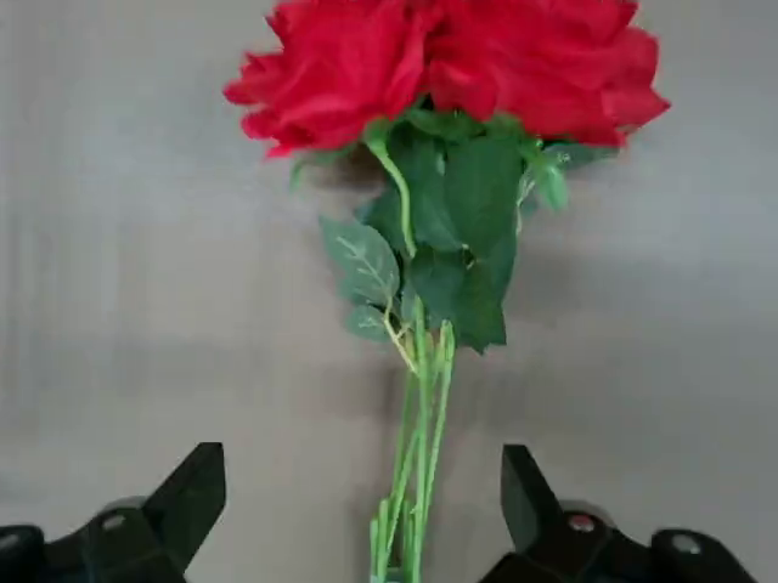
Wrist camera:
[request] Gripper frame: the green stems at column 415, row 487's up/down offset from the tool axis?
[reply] Down 9.1 cm
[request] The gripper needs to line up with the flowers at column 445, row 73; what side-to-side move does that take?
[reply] Right 2.8 cm
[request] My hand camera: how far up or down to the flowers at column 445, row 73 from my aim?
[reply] Up 13.2 cm
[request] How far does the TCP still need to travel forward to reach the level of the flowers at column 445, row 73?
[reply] Roughly 3.8 cm
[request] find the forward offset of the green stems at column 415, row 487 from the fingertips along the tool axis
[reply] Roughly 14.0 cm
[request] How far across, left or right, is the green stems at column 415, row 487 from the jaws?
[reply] Right 2.1 cm
